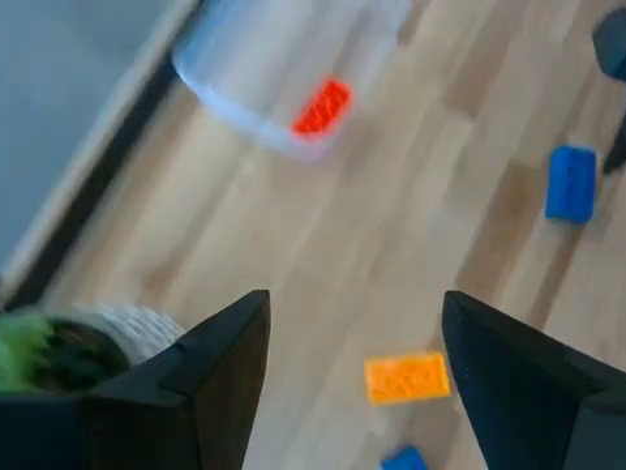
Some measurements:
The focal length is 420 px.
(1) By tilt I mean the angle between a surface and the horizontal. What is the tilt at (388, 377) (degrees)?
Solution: 3°
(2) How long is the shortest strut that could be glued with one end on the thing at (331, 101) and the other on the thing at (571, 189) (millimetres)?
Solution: 187 millimeters
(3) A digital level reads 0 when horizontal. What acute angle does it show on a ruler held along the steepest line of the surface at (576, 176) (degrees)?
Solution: 2°
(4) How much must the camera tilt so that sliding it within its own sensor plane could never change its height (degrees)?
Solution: 11°
